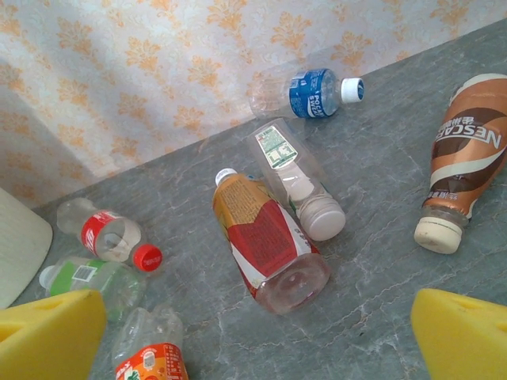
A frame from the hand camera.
### From the gripper's fingertips, what is the position of the brown Nescafe bottle, in meters? Axes: x right, y down, z forward.
(0.174, -0.073, 0.157)

### The camera defines the axes x right, y down, z forward. What's the position of the blue label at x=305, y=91 relative to it in meters?
(0.064, -0.125, 0.404)

